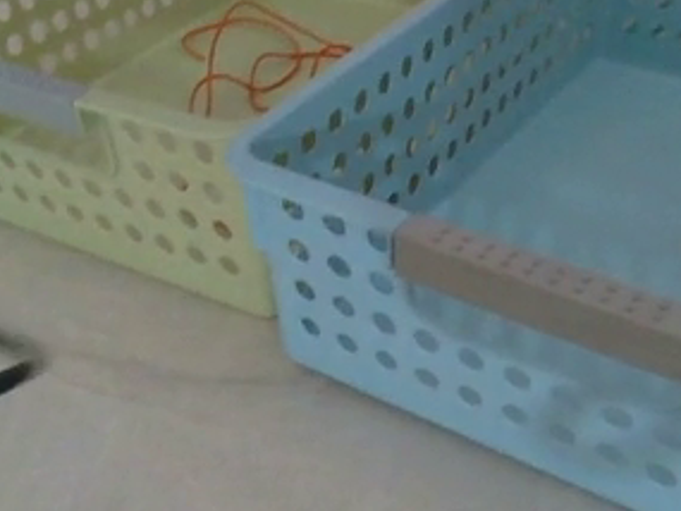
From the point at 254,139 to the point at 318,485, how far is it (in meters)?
0.104

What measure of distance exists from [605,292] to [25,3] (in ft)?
1.121

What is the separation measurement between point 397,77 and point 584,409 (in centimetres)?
14.4

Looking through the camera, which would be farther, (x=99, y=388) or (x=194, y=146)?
(x=99, y=388)

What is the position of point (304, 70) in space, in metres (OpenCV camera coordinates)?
(-0.018, -0.093, 0.496)

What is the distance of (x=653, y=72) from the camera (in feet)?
1.547

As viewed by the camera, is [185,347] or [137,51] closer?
[185,347]

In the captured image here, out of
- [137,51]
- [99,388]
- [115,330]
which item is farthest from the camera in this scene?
[137,51]

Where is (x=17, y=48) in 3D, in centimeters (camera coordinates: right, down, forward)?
(-14.9, -9.4, 45.7)

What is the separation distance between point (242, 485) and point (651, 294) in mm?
137

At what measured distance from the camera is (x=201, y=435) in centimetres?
29.9

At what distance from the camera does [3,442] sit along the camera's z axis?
0.989 feet

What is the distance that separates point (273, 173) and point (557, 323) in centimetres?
9.0

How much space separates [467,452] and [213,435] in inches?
3.18

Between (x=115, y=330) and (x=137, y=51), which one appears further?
(x=137, y=51)

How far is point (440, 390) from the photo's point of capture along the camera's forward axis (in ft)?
0.913

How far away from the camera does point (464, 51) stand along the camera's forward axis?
373mm

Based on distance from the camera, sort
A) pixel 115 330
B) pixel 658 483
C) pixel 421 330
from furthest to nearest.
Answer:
pixel 115 330
pixel 421 330
pixel 658 483

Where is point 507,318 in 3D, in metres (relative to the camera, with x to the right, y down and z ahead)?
(0.041, 0.016, 0.226)

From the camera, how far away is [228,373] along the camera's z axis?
1.054ft

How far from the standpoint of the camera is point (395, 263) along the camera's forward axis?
0.790ft

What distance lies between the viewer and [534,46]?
427mm

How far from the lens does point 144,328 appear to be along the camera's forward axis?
1.127 ft
